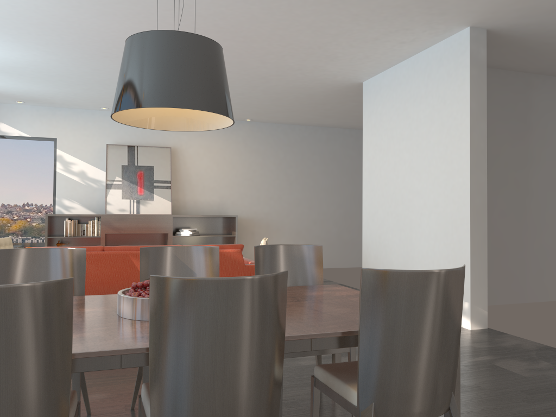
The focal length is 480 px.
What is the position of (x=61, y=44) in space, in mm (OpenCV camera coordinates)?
(-2537, -1870, 5645)

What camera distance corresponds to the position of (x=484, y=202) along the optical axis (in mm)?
5035

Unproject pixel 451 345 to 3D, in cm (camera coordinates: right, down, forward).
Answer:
(66, 54, 184)

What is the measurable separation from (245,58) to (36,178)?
512 centimetres

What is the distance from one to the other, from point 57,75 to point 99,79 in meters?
0.57

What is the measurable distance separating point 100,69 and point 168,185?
3143 mm

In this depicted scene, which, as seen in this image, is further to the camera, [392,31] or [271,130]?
[271,130]

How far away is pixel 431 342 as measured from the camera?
1.78 metres

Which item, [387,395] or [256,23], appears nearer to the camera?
[387,395]

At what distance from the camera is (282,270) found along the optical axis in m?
3.21

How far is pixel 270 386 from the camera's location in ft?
5.39

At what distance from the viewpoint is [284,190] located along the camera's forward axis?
10.4 m

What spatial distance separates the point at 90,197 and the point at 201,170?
7.16ft

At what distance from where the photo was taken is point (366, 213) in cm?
699

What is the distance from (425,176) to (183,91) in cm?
425

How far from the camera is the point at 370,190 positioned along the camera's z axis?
6.90m

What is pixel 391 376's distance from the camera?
1.78 m

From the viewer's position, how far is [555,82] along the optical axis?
22.3 ft

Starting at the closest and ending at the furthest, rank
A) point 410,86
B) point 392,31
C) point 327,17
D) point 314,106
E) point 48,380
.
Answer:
point 48,380
point 327,17
point 392,31
point 410,86
point 314,106

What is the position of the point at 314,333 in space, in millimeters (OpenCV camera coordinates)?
(138, 493, 1835)

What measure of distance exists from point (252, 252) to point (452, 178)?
5624mm

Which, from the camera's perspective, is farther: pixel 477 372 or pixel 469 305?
pixel 469 305

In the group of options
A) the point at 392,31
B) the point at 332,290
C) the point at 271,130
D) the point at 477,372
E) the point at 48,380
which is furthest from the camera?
the point at 271,130
